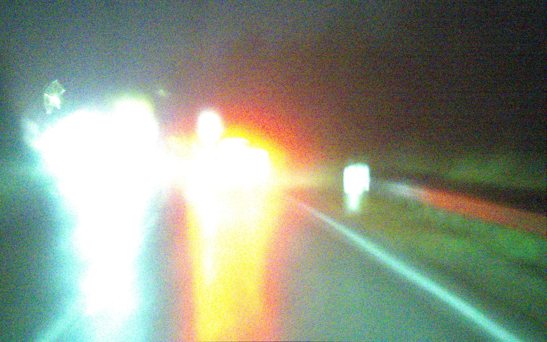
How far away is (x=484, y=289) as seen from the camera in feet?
37.2

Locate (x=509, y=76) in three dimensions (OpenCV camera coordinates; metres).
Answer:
(7.80, -2.97, 32.04)

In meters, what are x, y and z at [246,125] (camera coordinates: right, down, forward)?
(-2.00, -3.35, 78.28)

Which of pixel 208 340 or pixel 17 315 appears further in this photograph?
pixel 17 315

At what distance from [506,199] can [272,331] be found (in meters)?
14.2

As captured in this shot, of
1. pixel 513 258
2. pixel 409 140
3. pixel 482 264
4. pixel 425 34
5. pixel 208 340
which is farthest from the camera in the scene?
pixel 409 140

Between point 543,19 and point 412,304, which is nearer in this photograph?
point 412,304

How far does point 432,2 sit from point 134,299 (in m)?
24.6

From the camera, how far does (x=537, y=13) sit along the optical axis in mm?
26222

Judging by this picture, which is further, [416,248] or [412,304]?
[416,248]

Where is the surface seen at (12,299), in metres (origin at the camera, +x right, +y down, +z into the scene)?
(-2.67, 1.35, 10.05)

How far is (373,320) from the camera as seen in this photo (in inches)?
346

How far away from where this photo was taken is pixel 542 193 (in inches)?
876

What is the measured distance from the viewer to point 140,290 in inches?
418

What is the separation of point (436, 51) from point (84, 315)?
27069 mm

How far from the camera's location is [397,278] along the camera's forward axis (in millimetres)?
11784

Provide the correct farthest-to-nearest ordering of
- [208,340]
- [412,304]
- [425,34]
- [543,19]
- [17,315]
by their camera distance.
[425,34]
[543,19]
[412,304]
[17,315]
[208,340]

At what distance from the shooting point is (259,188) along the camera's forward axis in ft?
92.8

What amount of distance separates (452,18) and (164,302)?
24.1 m

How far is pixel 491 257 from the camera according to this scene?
47.7 feet

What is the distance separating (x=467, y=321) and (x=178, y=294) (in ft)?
10.2

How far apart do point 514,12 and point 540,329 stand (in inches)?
887

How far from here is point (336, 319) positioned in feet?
29.3
